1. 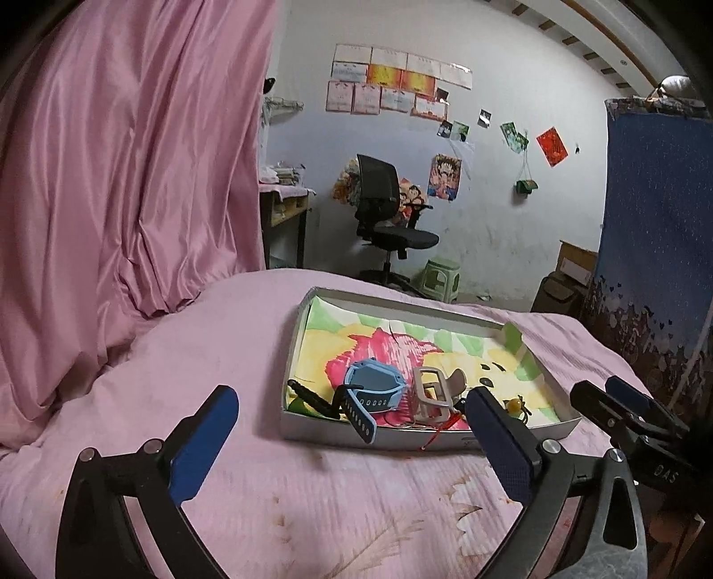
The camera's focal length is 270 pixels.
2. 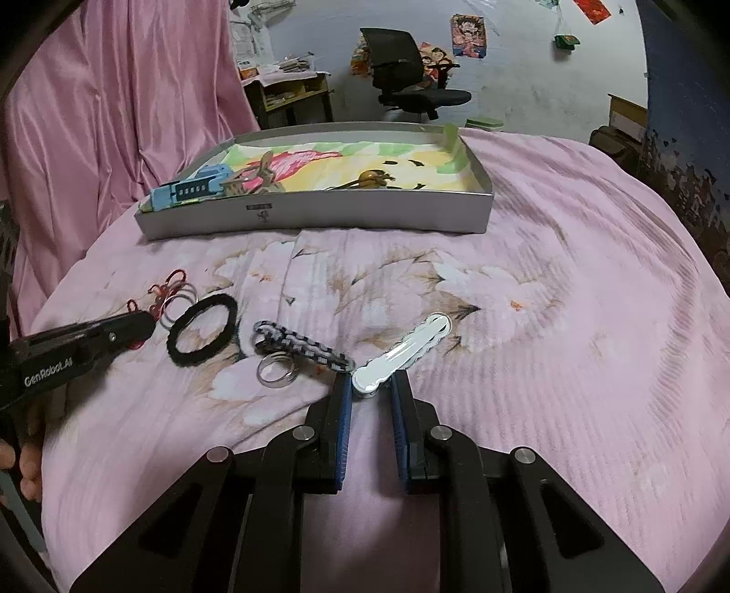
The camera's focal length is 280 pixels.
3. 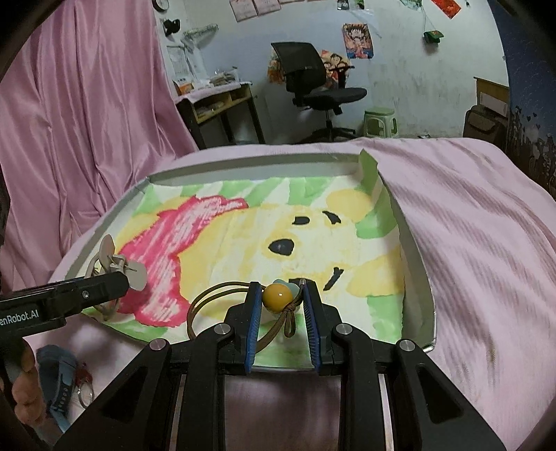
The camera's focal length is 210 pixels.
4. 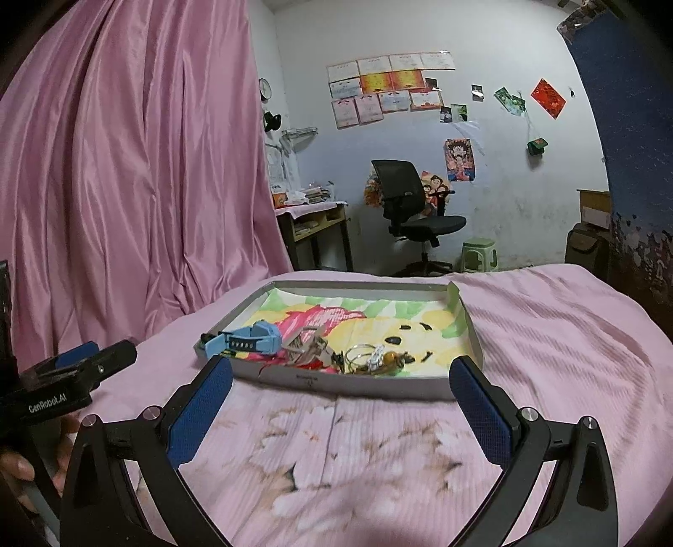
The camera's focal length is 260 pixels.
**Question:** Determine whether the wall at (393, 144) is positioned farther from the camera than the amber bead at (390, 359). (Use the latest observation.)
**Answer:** yes

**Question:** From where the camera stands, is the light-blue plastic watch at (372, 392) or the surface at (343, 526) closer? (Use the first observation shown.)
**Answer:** surface at (343, 526)

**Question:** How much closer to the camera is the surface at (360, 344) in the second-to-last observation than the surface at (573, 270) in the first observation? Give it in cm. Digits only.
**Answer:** 114.7

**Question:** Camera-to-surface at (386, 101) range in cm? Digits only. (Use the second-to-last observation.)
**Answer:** 145.4

